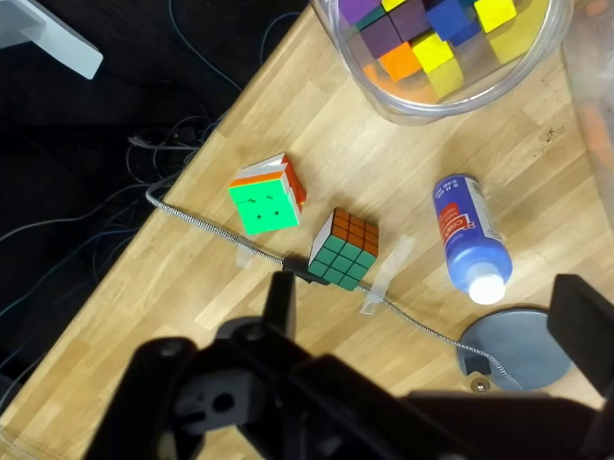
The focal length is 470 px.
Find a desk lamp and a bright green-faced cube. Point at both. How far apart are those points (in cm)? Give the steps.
Desk lamp: at (527, 342), depth ≈ 57.6 cm
Bright green-faced cube: at (265, 204), depth ≈ 45.9 cm
Gap across the image ≈ 34.4 cm
Depth gap = 57.6 - 45.9 = 11.7 cm
Distance = √(gap across the image² + depth gap²) = √(34.4² + 11.7²) = 36.3 cm
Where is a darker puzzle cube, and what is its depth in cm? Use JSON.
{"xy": [345, 249], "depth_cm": 47.5}
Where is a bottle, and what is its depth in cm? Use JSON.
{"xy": [470, 237], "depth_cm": 38.0}
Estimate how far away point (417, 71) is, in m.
0.386
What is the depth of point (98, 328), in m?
0.649
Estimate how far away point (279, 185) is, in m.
0.447
